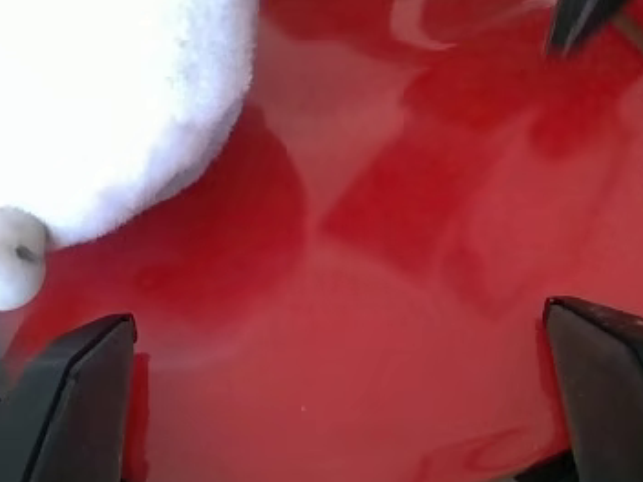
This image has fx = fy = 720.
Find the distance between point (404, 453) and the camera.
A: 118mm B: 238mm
A: 118mm
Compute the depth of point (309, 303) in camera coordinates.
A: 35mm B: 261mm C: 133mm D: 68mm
C: 133mm
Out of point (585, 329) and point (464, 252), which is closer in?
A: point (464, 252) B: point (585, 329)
B: point (585, 329)
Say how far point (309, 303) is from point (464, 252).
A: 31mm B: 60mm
A: 31mm
